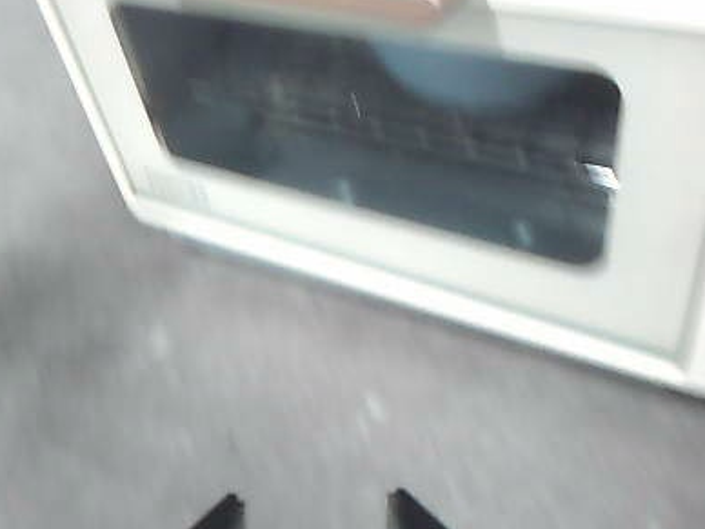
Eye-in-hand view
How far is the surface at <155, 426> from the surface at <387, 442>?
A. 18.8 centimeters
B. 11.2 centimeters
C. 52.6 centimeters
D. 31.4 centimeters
B

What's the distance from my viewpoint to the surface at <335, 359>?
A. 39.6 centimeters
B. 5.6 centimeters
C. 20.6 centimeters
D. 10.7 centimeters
A

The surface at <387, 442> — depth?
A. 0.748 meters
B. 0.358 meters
B

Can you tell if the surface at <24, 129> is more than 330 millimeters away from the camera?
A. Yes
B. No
A

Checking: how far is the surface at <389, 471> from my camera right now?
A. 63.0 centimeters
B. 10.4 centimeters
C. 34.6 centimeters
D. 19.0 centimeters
C

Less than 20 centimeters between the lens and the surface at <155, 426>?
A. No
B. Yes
A

